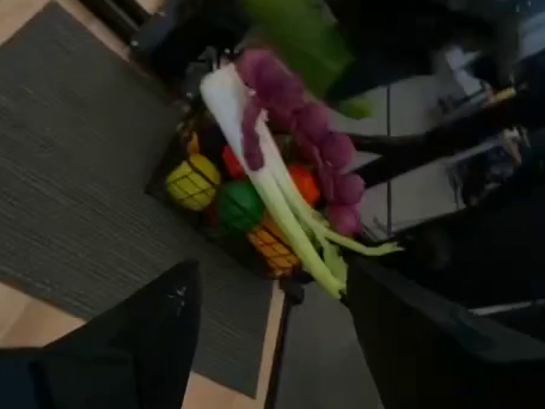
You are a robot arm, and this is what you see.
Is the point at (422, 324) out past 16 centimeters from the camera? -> no
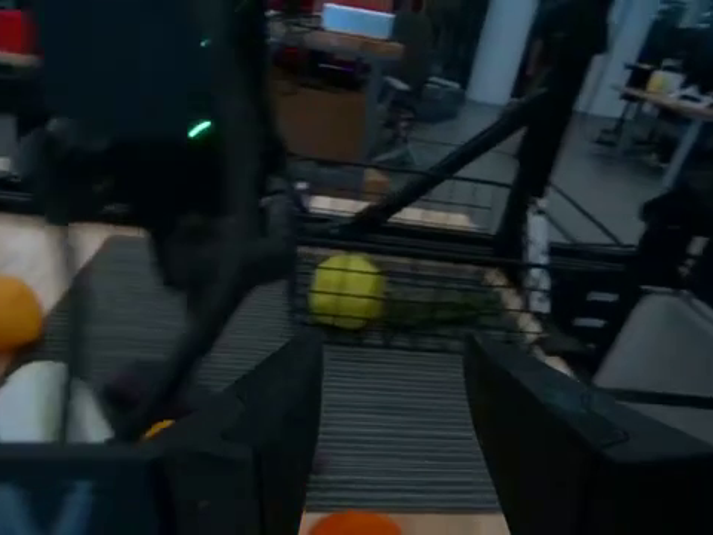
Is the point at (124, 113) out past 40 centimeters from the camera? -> no
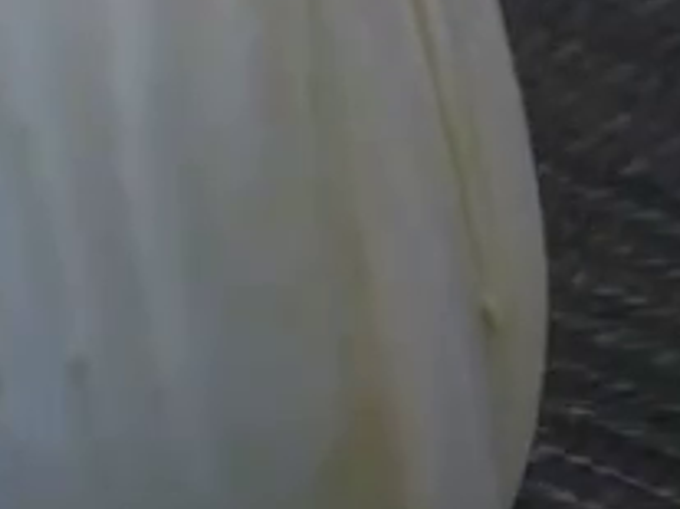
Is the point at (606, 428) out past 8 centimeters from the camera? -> yes
